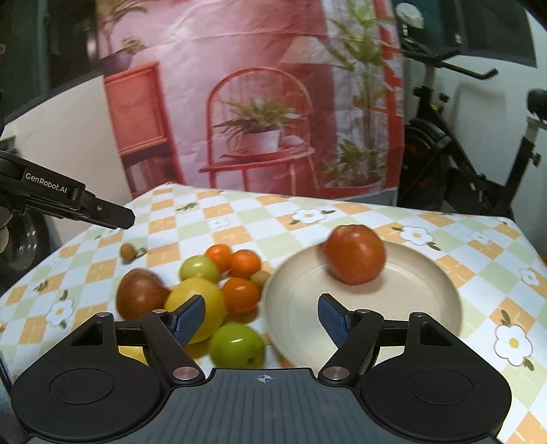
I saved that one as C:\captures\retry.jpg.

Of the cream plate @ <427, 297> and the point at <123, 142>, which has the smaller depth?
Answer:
The cream plate @ <427, 297>.
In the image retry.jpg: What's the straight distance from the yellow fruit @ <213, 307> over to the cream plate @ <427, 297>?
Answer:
Approx. 21.4 cm.
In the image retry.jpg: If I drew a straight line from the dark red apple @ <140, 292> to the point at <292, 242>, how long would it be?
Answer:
Approx. 21.7 cm.
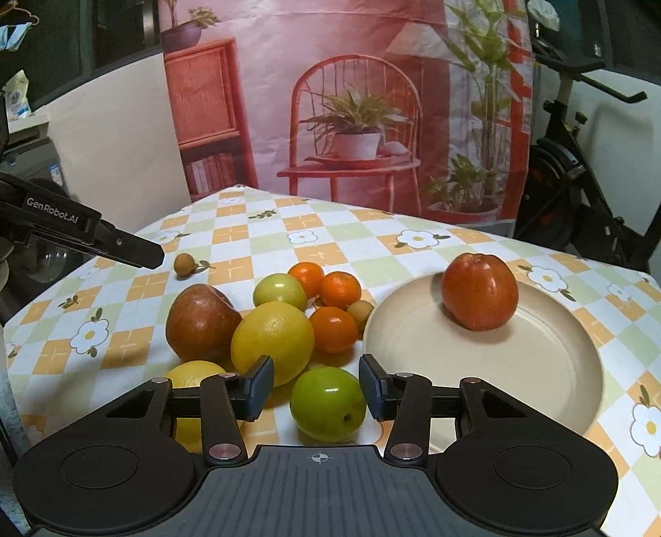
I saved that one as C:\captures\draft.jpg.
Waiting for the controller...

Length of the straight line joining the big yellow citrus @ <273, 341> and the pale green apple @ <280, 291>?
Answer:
Approx. 6.1 cm.
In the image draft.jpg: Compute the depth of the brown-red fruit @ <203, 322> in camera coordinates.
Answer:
Approx. 20.9 cm.
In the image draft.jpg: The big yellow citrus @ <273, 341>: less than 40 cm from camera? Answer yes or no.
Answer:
Yes.
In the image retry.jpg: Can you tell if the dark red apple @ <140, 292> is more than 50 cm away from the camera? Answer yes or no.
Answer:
No.
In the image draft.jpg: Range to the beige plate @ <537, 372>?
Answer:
Approx. 18.8 cm.
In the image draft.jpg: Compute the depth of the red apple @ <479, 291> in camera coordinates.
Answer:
Approx. 21.6 cm.
